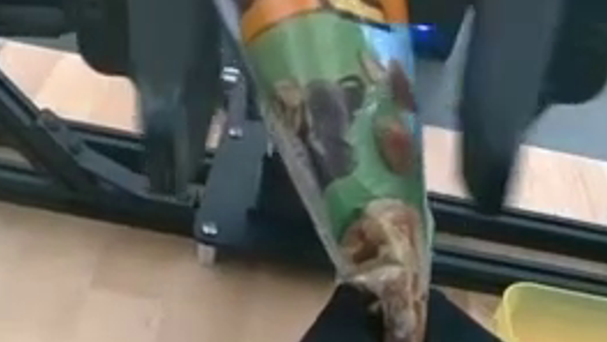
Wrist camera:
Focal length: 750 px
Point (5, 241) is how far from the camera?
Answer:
It's about 0.451 m away.
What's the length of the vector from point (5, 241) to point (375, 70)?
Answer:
Somewhere around 0.406 m.
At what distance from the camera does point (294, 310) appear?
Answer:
Roughly 0.451 m from the viewpoint.
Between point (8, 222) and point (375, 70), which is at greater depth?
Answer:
Point (8, 222) is the more distant one.
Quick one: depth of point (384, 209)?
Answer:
Looks like 0.092 m.
